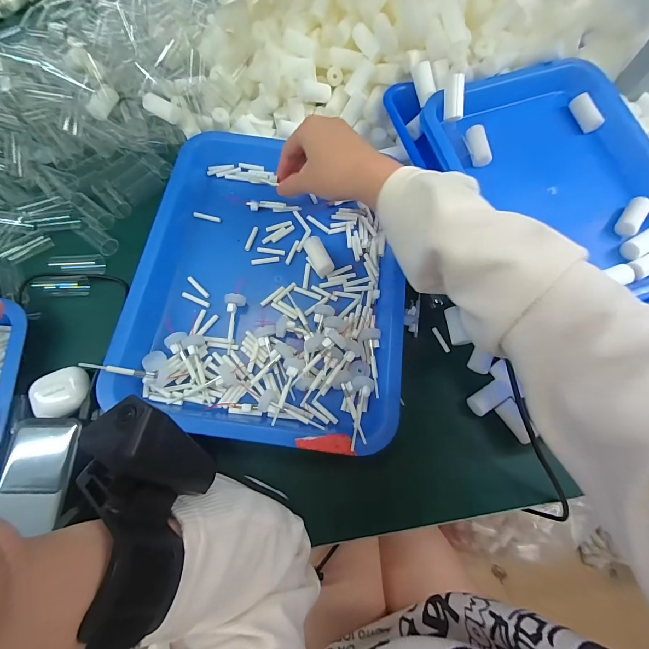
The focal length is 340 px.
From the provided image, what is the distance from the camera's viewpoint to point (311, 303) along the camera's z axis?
14.10 inches

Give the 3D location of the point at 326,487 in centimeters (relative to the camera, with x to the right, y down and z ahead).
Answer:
(0.2, 16.9, 34.9)

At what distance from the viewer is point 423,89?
38.2 cm

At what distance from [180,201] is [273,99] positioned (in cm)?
17.5

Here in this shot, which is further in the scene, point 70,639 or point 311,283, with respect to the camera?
point 311,283

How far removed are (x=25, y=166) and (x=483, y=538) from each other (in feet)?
3.16

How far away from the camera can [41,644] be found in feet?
0.33

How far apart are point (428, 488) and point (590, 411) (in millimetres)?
204

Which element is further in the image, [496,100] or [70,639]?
[496,100]

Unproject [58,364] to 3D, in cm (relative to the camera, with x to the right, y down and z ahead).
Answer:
(-27.3, 4.1, 34.7)

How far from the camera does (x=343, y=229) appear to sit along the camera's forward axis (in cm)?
38.7

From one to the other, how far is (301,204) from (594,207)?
330 millimetres

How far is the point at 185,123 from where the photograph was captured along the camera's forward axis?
0.41m

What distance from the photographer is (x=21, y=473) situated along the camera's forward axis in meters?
0.28

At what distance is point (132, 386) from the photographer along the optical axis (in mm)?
304

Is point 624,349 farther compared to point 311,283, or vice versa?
point 311,283

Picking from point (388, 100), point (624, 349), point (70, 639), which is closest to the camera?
point (70, 639)

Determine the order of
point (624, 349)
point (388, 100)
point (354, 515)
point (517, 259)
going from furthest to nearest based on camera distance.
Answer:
point (388, 100) > point (354, 515) > point (517, 259) > point (624, 349)

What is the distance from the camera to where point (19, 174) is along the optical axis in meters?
0.40

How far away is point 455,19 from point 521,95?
0.12m

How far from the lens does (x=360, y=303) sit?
359 millimetres

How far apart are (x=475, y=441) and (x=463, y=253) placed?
220 millimetres

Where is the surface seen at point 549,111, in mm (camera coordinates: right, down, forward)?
(272, -258, 408)
